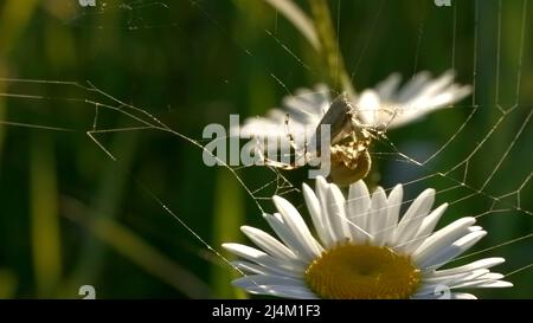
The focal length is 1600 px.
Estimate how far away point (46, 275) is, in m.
0.36
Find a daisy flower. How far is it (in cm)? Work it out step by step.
Pixel: (363, 249)
Endpoints: (225, 246), (502, 258)
Span in pixels = √((502 − 225)² + (258 − 246)²) = 277 px
True span ≈ 4.8 cm
Depth = focal length × true span / span in pixels = 1600 × 4.8 / 277 = 27.7 cm
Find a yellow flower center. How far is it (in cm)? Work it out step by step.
Pixel: (363, 273)
Endpoints: (306, 271), (419, 275)
Span in pixels = √((419 − 306)² + (275 − 271)²) = 113 px
True span ≈ 2.0 cm
Depth = focal length × true span / span in pixels = 1600 × 2.0 / 113 = 28.3 cm
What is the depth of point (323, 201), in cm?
28.5
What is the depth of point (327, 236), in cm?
28.5
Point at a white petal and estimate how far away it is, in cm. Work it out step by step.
Pixel: (263, 258)
Endpoints: (223, 245), (302, 271)
Span in pixels = √((302 − 223)² + (271 − 245)²) = 83 px
True span ≈ 1.4 cm
Depth = focal length × true span / span in pixels = 1600 × 1.4 / 83 = 27.0 cm
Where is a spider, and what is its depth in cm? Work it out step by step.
Pixel: (339, 143)
Endpoints: (265, 163), (384, 128)
Span in pixels = √((384 − 265)² + (163 − 128)²) = 124 px
True span ≈ 2.2 cm
Depth = focal length × true span / span in pixels = 1600 × 2.2 / 124 = 28.4 cm
